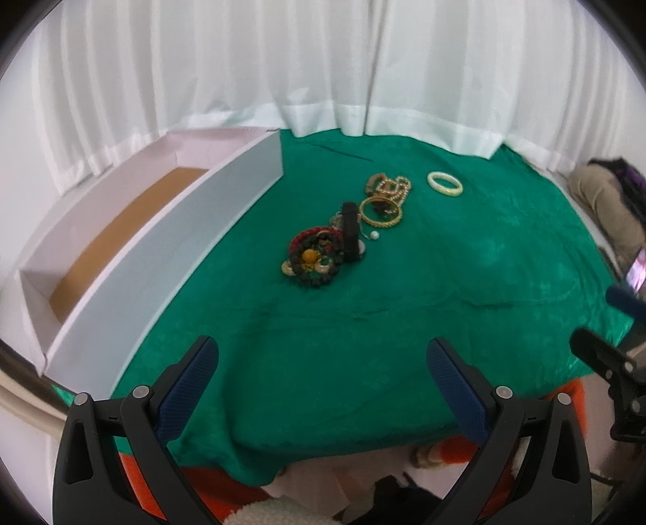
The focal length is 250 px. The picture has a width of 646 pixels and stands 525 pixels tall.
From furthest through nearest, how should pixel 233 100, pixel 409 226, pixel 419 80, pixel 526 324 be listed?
pixel 233 100 > pixel 419 80 > pixel 409 226 > pixel 526 324

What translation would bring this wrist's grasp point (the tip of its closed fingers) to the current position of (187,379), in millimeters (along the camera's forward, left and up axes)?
(-58, 46, -5)

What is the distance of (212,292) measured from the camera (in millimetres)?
266

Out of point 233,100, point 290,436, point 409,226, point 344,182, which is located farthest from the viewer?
point 233,100

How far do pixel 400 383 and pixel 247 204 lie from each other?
0.316 metres

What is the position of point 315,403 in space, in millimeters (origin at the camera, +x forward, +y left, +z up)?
(190, 3, -115)

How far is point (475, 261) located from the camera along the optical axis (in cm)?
30.0

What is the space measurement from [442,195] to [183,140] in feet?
1.780

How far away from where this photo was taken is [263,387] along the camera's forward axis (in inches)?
7.79

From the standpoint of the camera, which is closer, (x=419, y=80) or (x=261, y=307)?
(x=261, y=307)

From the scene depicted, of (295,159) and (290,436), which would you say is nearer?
(290,436)

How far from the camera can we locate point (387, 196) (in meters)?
0.391

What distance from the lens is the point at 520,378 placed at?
7.40 inches

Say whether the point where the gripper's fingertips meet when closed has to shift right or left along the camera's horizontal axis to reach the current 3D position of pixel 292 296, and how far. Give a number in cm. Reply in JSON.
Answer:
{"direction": "left", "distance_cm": 2.9}

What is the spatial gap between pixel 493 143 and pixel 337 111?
472 millimetres

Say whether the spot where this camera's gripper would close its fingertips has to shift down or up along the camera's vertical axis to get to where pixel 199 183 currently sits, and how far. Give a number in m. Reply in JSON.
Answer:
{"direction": "up", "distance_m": 0.131}

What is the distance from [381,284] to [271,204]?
0.216 m

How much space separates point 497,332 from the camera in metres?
0.227

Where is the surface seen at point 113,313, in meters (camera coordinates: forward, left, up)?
(0.179, 0.203, -0.045)

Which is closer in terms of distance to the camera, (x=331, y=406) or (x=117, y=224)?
(x=331, y=406)

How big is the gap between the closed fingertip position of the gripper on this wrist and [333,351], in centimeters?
10.2

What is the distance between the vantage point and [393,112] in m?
0.556

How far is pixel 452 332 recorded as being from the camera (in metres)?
0.231

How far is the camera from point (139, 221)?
0.352 metres

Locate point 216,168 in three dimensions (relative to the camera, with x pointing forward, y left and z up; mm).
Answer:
(271, 127, 122)

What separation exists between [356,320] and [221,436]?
170mm

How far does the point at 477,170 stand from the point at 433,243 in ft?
1.206
